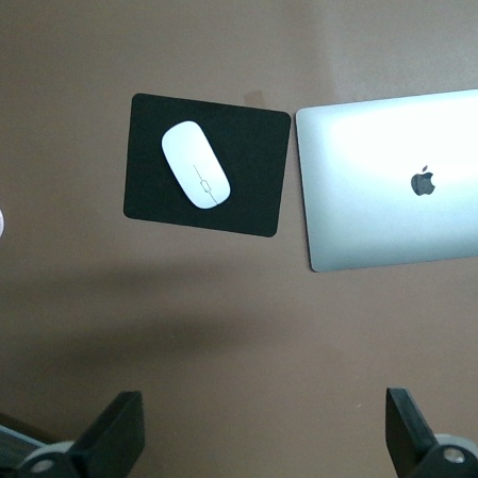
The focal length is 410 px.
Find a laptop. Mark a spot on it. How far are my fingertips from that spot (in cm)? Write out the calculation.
Where the fingertips would meet: pixel (267, 399), depth ≈ 16.4 cm
Laptop: pixel (430, 177), depth ≈ 52.7 cm
Forward = object depth − fingertip depth = 52.7 − 16.4 = 36.3 cm
Right of the fingertips ≈ 18.7 cm
Down from the fingertips ≈ -14.7 cm
Total distance = √(forward² + right² + down²) = √(36.3² + 18.7² + (-14.7)²) = 43.4 cm
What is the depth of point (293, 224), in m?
0.546
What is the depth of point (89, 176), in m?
0.543
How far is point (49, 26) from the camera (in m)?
0.516
